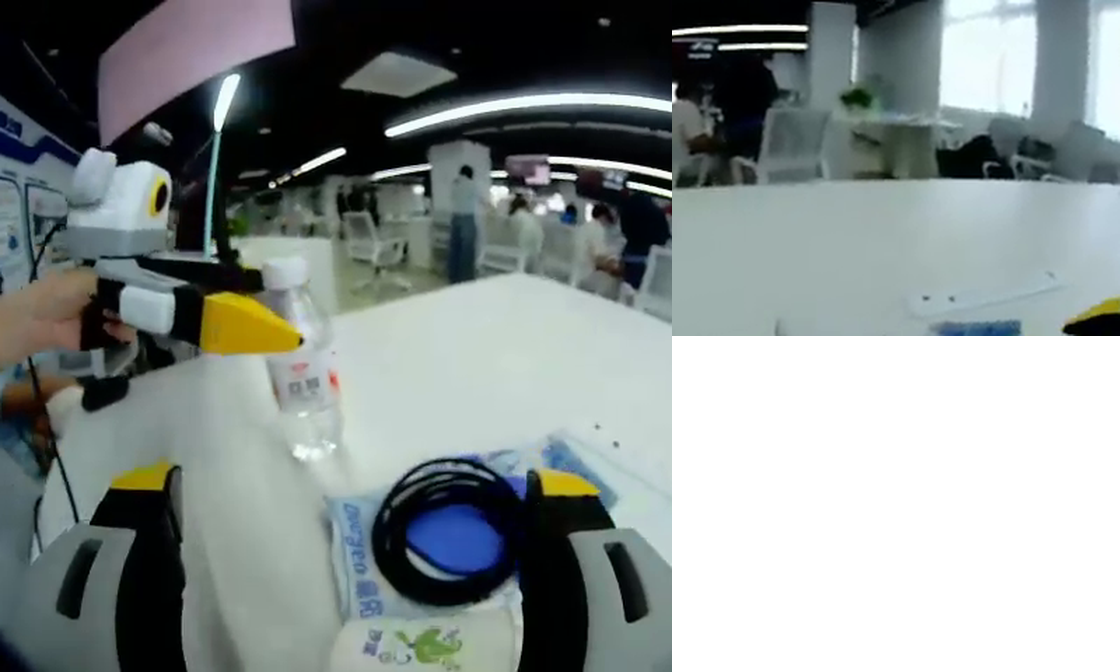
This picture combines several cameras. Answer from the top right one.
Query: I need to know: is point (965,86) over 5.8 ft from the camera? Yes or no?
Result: Yes
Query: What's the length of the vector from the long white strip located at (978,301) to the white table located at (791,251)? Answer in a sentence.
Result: The long white strip located at (978,301) and the white table located at (791,251) sit about 0.9 ft from each other.
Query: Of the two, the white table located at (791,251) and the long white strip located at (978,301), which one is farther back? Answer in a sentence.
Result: Of the white table located at (791,251) and the long white strip located at (978,301), the one with the larger depth is the white table.
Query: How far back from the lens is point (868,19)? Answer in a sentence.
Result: From the viewpoint of this photo, point (868,19) is 21.5 ft away.
